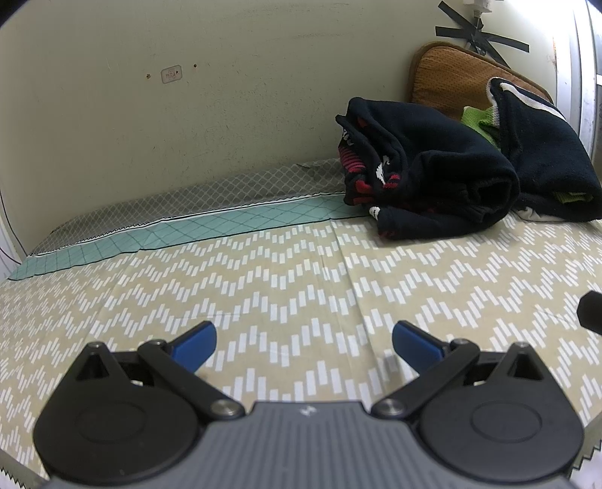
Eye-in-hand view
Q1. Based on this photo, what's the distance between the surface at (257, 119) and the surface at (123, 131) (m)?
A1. 0.236 metres or so.

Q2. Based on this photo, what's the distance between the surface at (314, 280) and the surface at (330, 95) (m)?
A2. 0.304 metres or so.

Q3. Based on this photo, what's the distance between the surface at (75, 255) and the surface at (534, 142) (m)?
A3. 0.699 metres or so.

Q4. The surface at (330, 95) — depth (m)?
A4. Estimated at 0.374 metres.

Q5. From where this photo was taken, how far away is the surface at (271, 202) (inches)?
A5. I'd say 14.2 inches.

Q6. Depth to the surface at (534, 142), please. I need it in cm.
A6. 25.8 centimetres from the camera.

